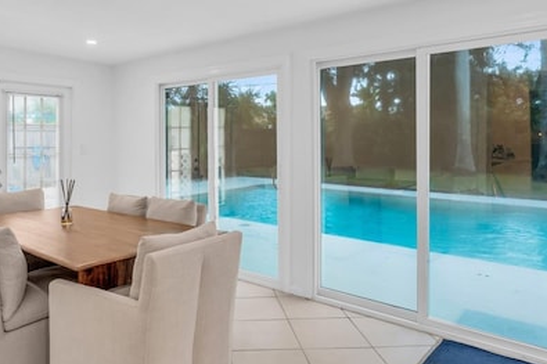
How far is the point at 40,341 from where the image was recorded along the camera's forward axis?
2.19 metres

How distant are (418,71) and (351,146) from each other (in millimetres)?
785

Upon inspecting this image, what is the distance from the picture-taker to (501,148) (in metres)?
2.94

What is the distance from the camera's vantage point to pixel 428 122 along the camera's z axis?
10.4 ft

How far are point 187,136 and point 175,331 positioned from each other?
3.18 metres

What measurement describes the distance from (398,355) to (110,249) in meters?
1.90

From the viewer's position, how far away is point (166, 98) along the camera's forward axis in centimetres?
484

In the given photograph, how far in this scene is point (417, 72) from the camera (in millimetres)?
3160

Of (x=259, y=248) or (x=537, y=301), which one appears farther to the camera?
(x=259, y=248)

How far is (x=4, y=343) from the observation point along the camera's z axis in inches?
80.0

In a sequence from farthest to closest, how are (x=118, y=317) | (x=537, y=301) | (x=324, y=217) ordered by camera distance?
(x=324, y=217), (x=537, y=301), (x=118, y=317)

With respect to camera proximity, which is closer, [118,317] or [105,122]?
[118,317]

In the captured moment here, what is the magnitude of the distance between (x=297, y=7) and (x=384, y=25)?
2.18 feet

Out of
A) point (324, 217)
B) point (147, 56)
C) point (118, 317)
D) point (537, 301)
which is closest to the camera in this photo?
point (118, 317)

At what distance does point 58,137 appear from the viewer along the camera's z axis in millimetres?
4835

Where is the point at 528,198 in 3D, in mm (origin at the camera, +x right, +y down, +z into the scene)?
(1578, 87, 2920)

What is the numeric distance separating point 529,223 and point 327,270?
154 centimetres

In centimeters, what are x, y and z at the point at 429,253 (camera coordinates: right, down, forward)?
(109, 49, 327)

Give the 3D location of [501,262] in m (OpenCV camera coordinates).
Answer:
(1.48, 0.51, 3.09)

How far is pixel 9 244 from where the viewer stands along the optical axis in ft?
6.65

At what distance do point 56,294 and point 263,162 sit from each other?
2.42 meters

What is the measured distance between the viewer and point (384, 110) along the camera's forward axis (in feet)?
11.2

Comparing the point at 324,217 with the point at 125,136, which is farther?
the point at 125,136
